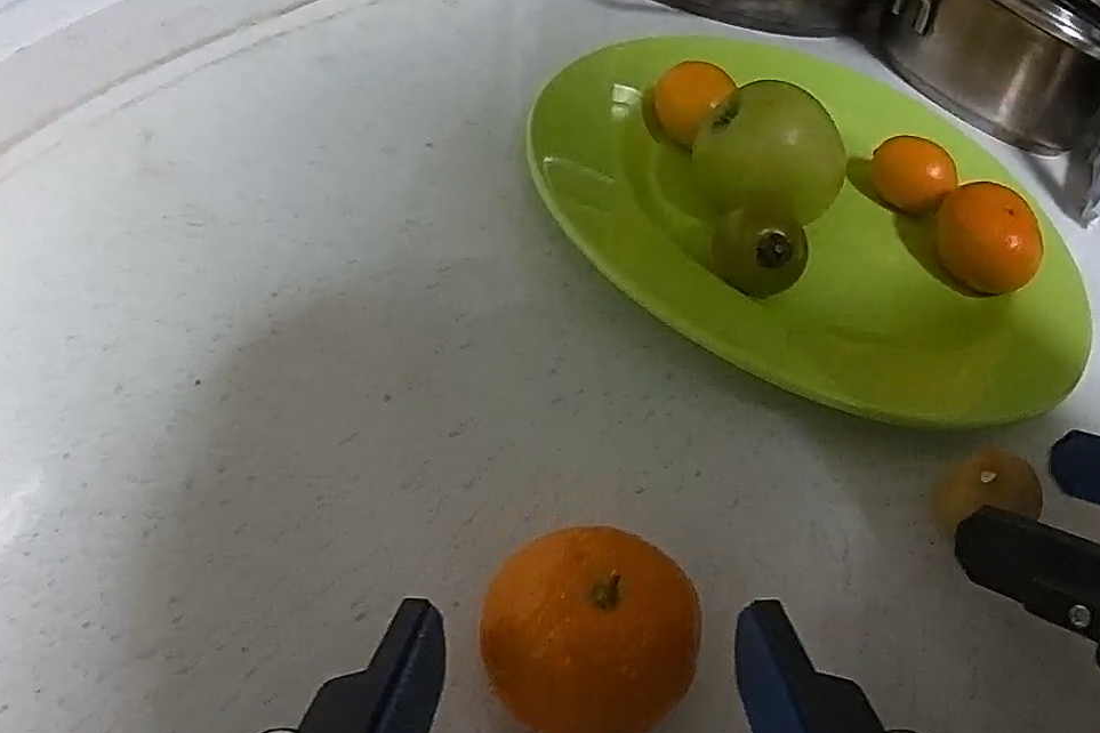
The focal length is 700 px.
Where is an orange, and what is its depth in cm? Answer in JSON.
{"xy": [587, 631], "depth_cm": 11.1}
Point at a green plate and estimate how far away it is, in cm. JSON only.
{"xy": [873, 333], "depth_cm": 20.3}
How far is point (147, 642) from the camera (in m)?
0.127
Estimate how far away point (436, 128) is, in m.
0.245
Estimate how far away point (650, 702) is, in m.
0.116
